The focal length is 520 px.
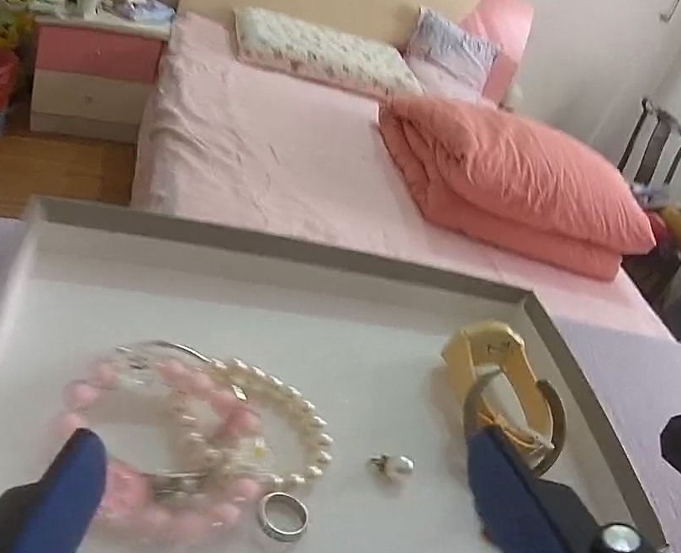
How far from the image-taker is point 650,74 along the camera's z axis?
2488 millimetres

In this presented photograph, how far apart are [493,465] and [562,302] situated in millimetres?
1178

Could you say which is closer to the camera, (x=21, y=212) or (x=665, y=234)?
(x=21, y=212)

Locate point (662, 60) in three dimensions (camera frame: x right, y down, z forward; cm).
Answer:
(194.2, -128.5, 243.9)

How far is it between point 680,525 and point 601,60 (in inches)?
108.21

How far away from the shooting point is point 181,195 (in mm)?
877

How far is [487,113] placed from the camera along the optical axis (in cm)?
127.5

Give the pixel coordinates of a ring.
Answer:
(285, 518)

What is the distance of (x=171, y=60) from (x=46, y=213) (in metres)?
1.37

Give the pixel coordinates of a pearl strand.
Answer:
[292, 417]

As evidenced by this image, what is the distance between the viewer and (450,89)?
76.19 inches

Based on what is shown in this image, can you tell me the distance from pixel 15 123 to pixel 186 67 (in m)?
0.78

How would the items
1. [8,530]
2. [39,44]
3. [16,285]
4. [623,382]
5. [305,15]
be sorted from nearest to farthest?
[8,530] < [16,285] < [623,382] < [39,44] < [305,15]

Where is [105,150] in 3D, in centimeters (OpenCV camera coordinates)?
(-81.9, -45.8, 165.4)

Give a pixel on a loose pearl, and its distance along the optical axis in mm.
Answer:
[397, 467], 229 mm

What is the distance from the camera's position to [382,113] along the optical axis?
1.49m

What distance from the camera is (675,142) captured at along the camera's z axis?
229.1cm

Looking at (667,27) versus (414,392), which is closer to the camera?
(414,392)

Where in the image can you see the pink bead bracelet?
[157, 513]

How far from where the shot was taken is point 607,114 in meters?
2.62

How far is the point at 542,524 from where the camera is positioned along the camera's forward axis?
7.6 centimetres
